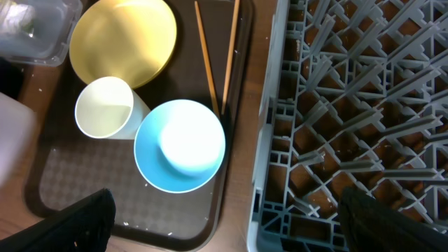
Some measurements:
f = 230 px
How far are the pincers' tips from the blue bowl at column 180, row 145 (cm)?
24.6 centimetres.

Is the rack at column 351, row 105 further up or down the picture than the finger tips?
Up.

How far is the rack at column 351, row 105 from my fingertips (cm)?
29.1 centimetres.

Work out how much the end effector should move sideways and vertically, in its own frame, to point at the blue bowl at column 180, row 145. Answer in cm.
Left by 6.1 centimetres, down by 9.5 centimetres.

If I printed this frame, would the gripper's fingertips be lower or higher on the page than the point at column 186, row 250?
Higher.

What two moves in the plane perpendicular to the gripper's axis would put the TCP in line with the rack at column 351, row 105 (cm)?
Right by 17.8 centimetres, down by 3.4 centimetres.

